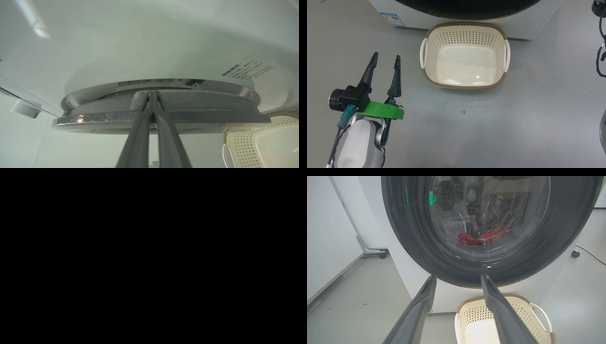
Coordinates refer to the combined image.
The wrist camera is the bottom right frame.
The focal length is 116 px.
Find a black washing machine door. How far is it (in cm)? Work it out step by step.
Location: (412, 234)
Endpoints: (394, 232), (579, 232)
Apparent span = 579 - 394 = 185 px
True span ≈ 42.0 cm
Depth = focal length * true span / apparent span = 116 * 42.0 / 185 = 26.3 cm
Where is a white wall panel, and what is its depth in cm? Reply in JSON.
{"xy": [328, 234], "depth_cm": 71.1}
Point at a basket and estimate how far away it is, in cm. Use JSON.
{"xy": [517, 295], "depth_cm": 42.2}
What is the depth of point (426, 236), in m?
0.296
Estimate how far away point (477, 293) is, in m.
0.431
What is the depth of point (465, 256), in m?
0.358
